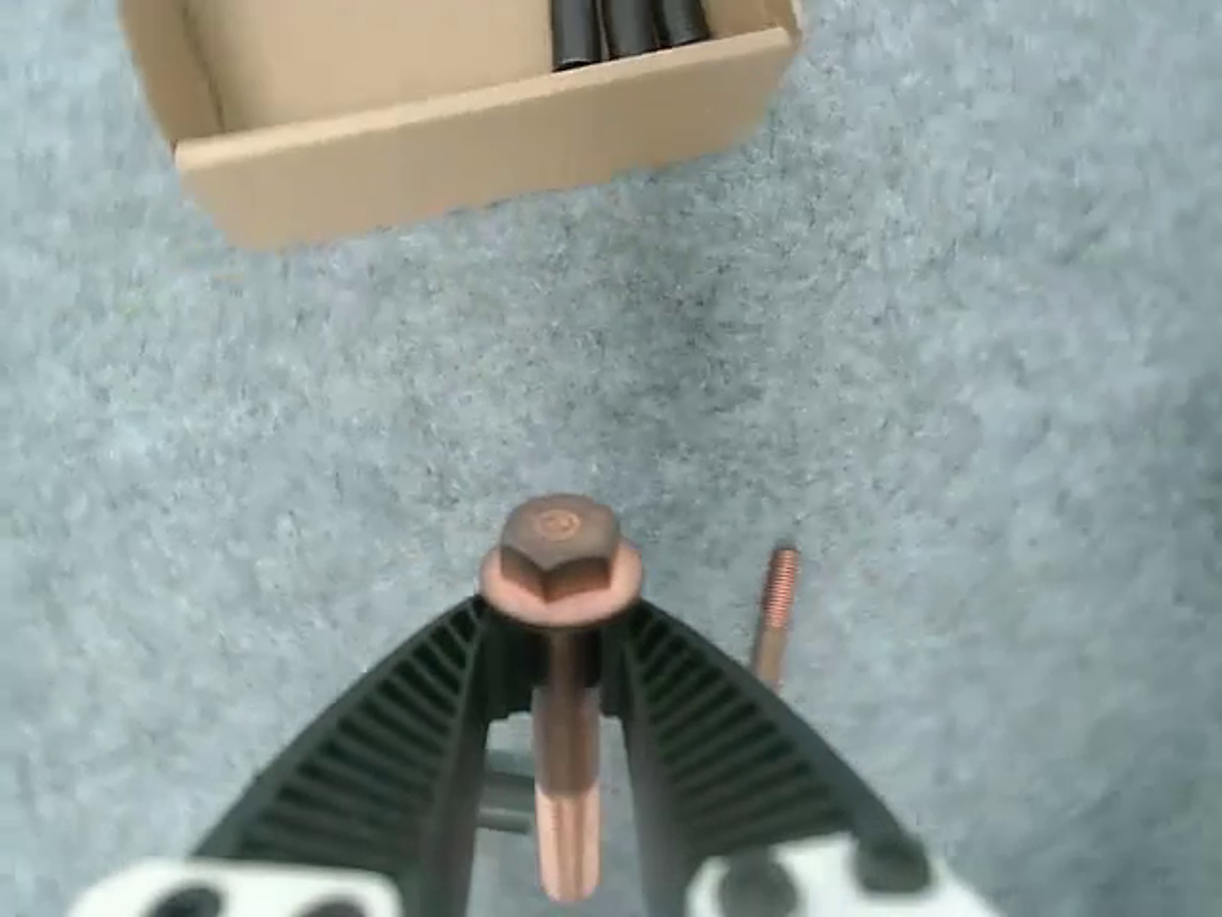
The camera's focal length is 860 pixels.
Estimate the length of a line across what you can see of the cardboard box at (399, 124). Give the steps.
True size ≈ 19.1 cm
Endpoints: (159, 124), (755, 124)
Size in pixels = 755 - 159 = 596 px
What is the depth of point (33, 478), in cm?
28.8
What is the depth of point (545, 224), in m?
0.318
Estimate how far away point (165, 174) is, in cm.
30.7
